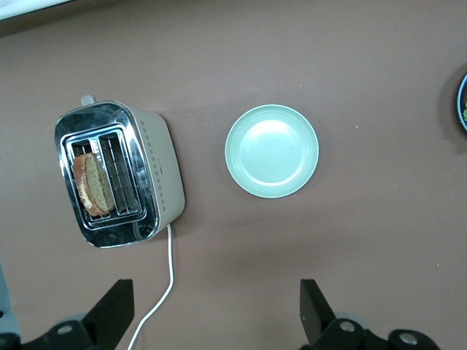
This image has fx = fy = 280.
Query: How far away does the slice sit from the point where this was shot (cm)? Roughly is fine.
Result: The slice sits about 46 cm away.
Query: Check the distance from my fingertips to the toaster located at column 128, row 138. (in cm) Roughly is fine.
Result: Around 37 cm, I'd say.
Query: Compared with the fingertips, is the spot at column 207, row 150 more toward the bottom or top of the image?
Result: The spot at column 207, row 150 is nearer the top of the image than the fingertips.
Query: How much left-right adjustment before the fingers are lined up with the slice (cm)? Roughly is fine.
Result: Close to 22 cm to the left.
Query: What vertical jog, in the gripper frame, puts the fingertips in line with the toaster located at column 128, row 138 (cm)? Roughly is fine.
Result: You'd move 10 cm up.
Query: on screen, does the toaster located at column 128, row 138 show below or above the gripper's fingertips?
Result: In the image, the toaster located at column 128, row 138 is above the gripper's fingertips.
